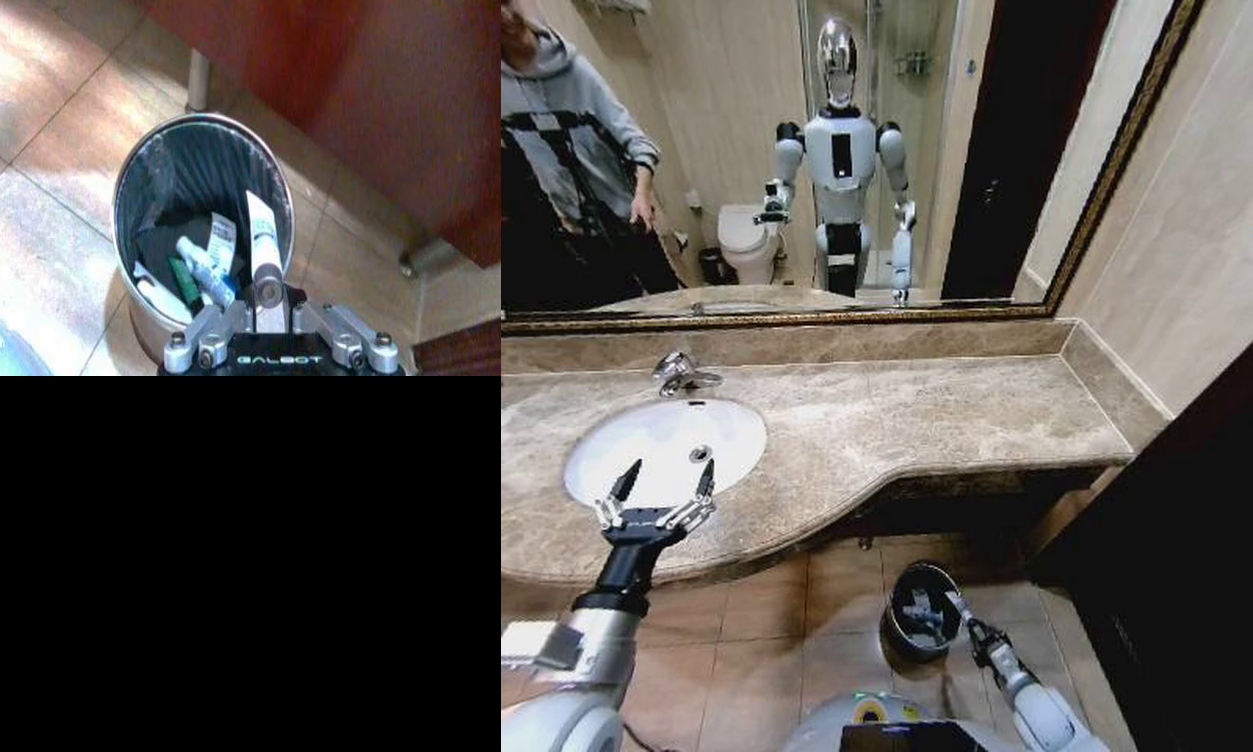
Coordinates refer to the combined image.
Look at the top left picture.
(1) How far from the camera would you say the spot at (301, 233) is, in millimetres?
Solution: 716 mm
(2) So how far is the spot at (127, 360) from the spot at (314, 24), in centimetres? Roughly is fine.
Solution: 51 cm
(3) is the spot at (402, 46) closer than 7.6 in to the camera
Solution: no
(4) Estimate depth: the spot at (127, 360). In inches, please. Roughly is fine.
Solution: 21 in
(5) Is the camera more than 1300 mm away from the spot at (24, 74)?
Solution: no
